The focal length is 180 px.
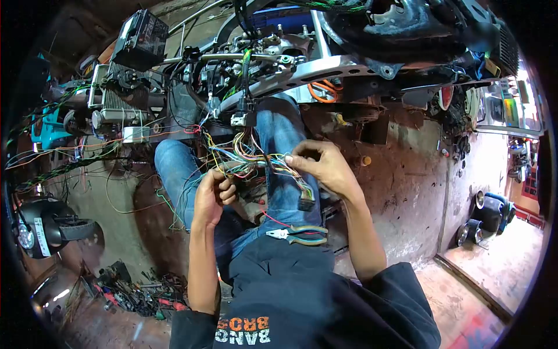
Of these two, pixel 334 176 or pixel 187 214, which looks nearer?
pixel 334 176

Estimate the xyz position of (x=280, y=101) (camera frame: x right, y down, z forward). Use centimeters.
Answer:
(0.3, -17.2, 39.3)

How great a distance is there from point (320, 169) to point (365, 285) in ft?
0.870

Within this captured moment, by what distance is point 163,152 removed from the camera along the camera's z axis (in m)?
0.372

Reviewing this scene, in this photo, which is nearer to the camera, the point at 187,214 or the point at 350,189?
the point at 350,189

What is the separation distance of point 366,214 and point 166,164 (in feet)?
1.497

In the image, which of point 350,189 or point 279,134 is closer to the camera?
point 350,189

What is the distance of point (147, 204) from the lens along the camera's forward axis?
2.768ft

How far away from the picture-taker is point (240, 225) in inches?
19.95

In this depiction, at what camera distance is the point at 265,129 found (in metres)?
0.388

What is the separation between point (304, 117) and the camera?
2.604 ft

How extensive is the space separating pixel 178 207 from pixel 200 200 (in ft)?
0.413

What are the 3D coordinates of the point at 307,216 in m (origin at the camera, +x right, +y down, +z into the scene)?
(0.072, 0.106, 0.447)

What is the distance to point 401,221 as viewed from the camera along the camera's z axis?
1.028m

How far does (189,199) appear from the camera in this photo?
40.1 centimetres

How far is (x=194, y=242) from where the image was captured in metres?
0.325

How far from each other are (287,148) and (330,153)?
4.39 inches

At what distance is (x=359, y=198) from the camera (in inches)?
11.89

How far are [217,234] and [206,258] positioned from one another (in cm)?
12.0

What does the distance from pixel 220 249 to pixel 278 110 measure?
0.399 meters

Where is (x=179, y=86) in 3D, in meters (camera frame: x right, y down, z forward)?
(-0.387, -0.348, 0.553)
